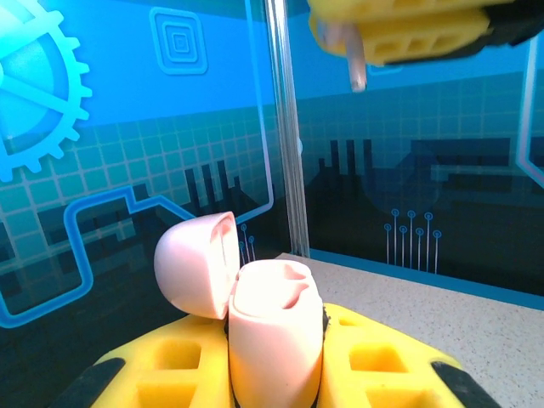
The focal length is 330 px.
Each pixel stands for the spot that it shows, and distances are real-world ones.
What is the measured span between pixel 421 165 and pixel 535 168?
0.632 feet

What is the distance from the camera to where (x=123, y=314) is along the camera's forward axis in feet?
1.92

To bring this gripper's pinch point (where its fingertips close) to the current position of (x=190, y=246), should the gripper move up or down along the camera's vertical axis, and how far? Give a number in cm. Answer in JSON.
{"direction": "up", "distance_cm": 2.5}

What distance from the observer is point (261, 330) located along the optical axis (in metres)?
0.06

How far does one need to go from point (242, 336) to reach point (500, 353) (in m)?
0.59

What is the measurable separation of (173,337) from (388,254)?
805 millimetres

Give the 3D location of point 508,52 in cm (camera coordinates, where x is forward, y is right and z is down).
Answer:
(55.5, 40.2, -25.6)

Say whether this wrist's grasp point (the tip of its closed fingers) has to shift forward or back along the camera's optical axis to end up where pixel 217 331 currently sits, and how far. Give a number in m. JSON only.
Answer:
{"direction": "back", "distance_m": 0.020}

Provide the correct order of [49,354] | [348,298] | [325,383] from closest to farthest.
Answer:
[325,383] < [49,354] < [348,298]

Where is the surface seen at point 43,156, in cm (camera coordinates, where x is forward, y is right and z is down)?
(47.7, -33.2, -6.8)

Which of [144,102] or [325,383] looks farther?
[144,102]

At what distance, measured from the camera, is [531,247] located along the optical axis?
2.011 feet

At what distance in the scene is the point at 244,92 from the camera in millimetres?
767

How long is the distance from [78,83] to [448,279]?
31.38 inches

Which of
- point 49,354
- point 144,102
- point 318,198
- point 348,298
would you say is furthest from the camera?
point 318,198

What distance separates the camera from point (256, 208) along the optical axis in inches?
32.83

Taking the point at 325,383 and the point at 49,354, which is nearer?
the point at 325,383

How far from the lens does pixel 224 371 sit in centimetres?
6.5

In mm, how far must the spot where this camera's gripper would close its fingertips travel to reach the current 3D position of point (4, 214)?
509

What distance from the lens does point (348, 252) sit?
88.2 cm

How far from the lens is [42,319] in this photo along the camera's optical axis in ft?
1.61

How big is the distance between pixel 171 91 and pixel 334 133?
1.282ft

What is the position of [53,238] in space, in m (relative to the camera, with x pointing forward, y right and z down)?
(0.494, -0.328, 0.053)

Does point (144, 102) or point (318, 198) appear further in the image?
point (318, 198)

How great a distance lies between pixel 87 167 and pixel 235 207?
1.105 feet

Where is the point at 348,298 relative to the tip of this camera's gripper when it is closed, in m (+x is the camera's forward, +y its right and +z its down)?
(0.587, 0.157, 0.162)

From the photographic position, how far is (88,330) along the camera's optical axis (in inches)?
21.34
